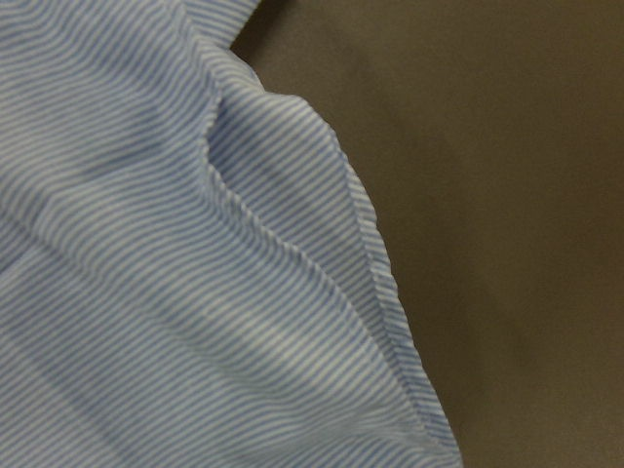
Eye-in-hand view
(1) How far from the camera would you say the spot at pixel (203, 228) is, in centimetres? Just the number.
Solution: 14.5
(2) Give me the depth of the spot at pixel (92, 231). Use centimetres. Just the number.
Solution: 13.8
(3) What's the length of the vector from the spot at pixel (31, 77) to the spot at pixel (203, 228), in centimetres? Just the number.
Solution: 7.5
